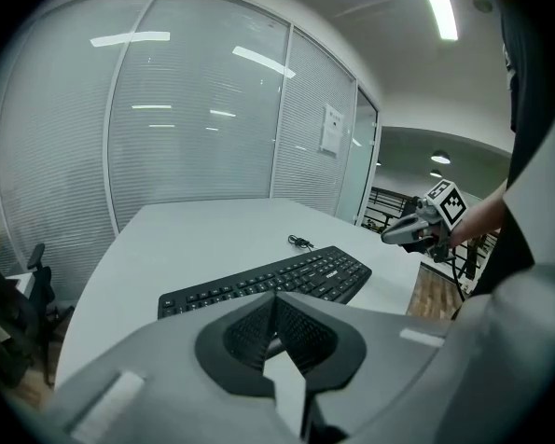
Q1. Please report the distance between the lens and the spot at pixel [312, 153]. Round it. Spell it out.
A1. one hundred twenty-seven centimetres

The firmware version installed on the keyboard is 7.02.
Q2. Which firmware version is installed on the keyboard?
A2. Version 7.02

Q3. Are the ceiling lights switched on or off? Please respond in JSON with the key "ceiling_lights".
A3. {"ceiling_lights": "on"}

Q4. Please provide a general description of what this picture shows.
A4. The picture shows a wide-angle view past a gripper towards a keyboard on a table in a room with glass partitions, with a person partly visible at the right holding a device that bears a patterned marker.

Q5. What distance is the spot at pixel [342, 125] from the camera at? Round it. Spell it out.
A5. one hundred thirty-eight centimetres

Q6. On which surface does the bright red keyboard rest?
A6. The keyboard resting on the white table is black rather than red.

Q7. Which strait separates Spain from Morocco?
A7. The Strait of Gibraltar separates Spain from Morocco.

